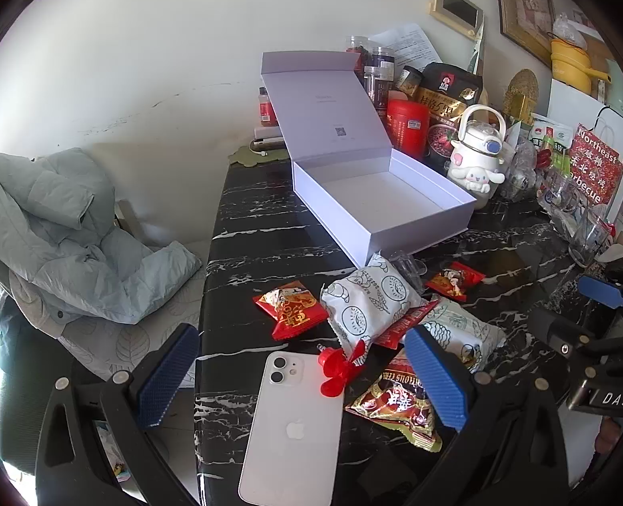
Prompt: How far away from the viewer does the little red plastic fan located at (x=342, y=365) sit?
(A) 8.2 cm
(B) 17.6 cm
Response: (B) 17.6 cm

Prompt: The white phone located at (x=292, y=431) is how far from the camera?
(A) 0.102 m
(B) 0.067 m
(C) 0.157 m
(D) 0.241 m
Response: (C) 0.157 m

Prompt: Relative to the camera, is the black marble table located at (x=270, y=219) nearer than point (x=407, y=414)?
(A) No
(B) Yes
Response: (A) No

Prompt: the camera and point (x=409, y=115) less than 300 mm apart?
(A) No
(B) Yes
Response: (A) No

